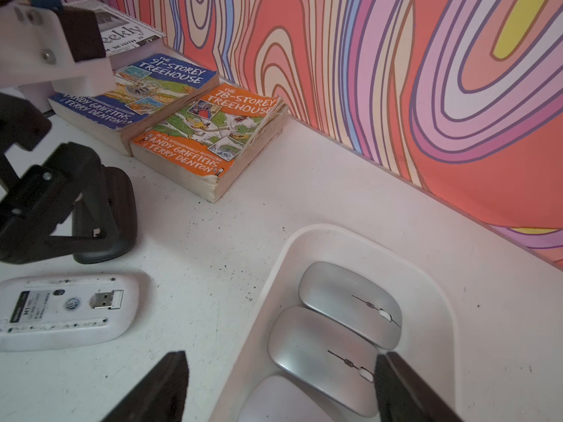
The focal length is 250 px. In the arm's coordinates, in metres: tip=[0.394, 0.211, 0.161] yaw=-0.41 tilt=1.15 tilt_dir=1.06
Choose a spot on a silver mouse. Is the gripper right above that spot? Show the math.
Silver mouse: pixel (312, 346)
Going straight down, the gripper lands at: (250, 403)
Offset right in the picture: about 0.050 m
Offset up in the picture: about 0.040 m
Picture right, in the arm's axes = (cos(yaw), sin(yaw)) = (cos(-0.41), sin(-0.41)) = (0.917, -0.399)
Picture up, in the arm's axes = (-sin(yaw), cos(yaw)) = (0.399, 0.917)
Move = offset right * picture right + offset up * picture up = 0.050 * (0.917, -0.399) + 0.040 * (0.399, 0.917) = (0.062, 0.017) m
Target = tip + move = (0.394, 0.211) + (0.062, 0.017) = (0.456, 0.228) m
Distance to move = sqrt(0.062^2 + 0.017^2) = 0.064 m
Lined up (within 0.02 m)? 0.064 >= 0.02, so no
